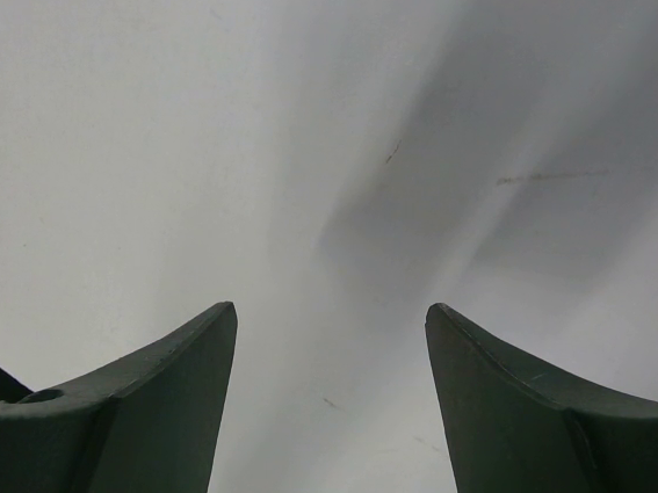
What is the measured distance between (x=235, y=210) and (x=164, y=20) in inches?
3.16

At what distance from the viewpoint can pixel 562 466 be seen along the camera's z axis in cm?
6.1

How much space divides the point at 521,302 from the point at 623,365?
1.64 inches

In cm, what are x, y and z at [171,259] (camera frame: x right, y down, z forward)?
(-7.8, 0.6, 22.6)

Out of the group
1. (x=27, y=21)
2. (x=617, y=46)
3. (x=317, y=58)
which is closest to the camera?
(x=617, y=46)

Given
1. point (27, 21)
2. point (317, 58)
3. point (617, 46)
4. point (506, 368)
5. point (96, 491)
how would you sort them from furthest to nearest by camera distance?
point (27, 21) > point (317, 58) > point (617, 46) > point (506, 368) > point (96, 491)

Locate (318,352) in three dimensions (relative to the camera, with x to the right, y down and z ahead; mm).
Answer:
(-5, 49, 210)

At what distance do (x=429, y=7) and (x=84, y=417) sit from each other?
146 millimetres

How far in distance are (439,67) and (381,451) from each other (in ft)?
0.56

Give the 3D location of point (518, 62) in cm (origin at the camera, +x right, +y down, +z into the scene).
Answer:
(5.9, -5.7, 14.1)

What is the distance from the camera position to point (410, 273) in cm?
17.8

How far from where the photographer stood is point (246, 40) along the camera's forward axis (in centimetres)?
17.2

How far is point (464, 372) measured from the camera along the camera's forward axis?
107 mm

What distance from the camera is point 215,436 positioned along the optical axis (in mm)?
125

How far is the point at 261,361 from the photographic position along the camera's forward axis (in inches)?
8.92

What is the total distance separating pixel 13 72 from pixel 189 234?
119 mm

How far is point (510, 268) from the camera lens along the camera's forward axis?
0.16 meters

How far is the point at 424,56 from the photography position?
0.15m

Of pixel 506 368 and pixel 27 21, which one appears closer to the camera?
pixel 506 368

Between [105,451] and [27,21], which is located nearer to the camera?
[105,451]

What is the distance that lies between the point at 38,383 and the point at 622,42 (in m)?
0.39

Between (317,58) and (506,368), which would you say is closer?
(506,368)

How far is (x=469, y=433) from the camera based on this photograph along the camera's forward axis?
0.10m
